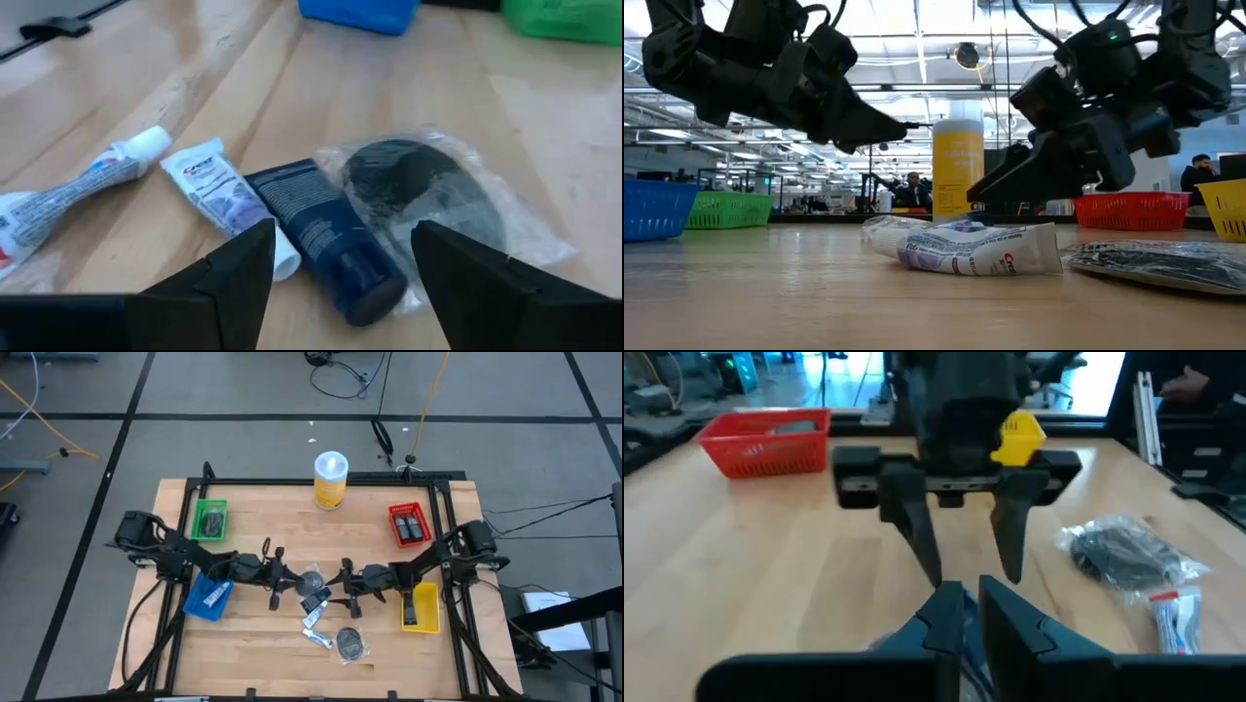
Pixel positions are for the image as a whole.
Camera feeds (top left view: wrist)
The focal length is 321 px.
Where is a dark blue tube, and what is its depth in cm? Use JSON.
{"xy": [325, 238], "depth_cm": 12.8}
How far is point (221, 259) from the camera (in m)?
0.074
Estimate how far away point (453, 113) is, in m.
0.248
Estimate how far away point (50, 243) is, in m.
0.145
